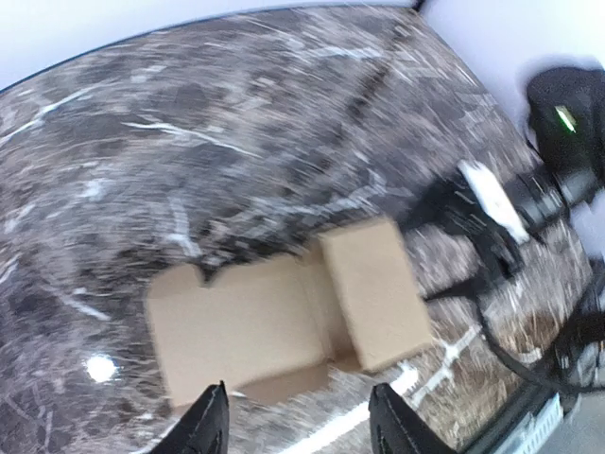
Give the distance from the end effector fingertips to the plain brown paper box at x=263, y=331. Measure in centimetres.
Answer: 21.6 cm
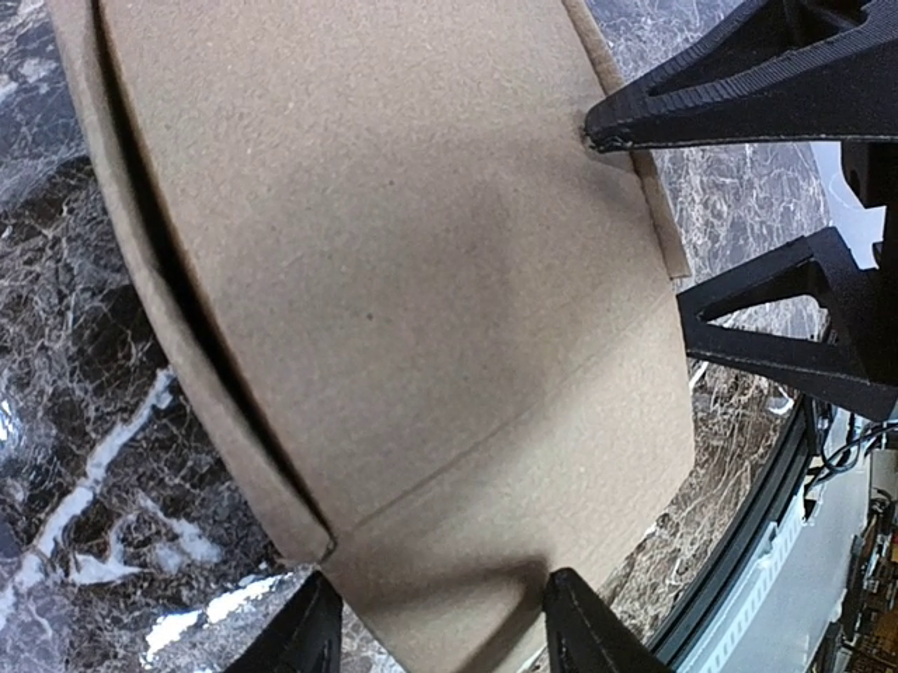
Give the distance from the end effector fingertips to the plain brown paper box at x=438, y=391. Measure in centimetres.
Answer: 4.9 cm
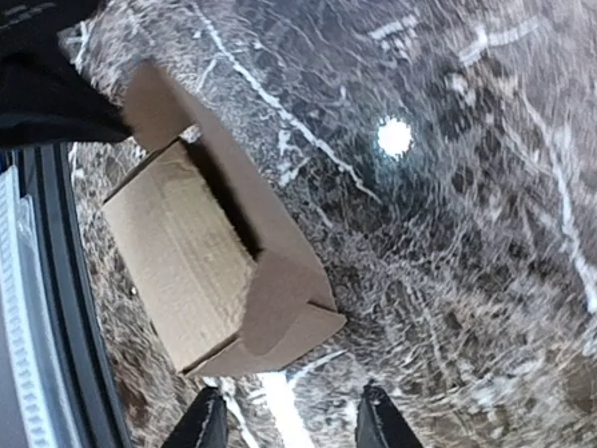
Give the distance from the end effector fingertips to the plain brown paper box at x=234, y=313. Measure in centimetres.
Answer: 10.2 cm
